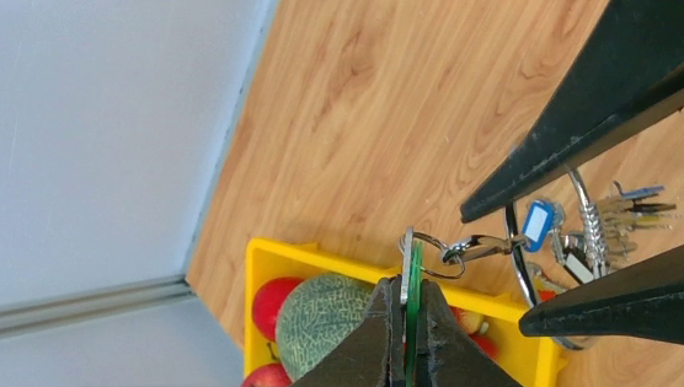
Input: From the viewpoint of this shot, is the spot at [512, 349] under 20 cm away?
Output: No
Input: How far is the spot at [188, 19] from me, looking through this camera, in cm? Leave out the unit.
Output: 64.1
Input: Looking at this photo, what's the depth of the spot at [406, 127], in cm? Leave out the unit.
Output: 53.5
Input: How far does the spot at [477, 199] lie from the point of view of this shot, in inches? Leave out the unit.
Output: 5.8
